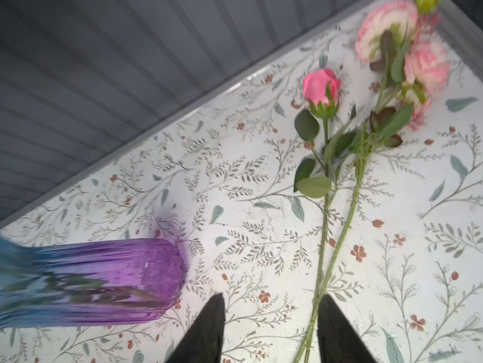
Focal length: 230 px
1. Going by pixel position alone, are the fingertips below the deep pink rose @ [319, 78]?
yes
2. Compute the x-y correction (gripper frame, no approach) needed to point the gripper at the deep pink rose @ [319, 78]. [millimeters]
69 mm to the right, 62 mm up
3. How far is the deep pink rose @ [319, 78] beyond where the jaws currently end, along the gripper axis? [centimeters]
26.5 cm
